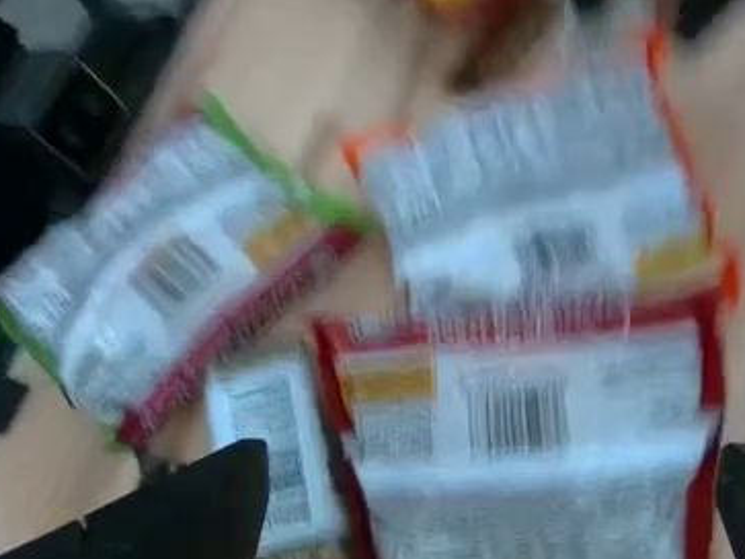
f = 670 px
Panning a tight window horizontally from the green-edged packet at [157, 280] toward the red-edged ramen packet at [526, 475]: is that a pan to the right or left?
right

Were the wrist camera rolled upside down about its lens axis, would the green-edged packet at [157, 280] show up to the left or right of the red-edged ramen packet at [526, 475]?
right

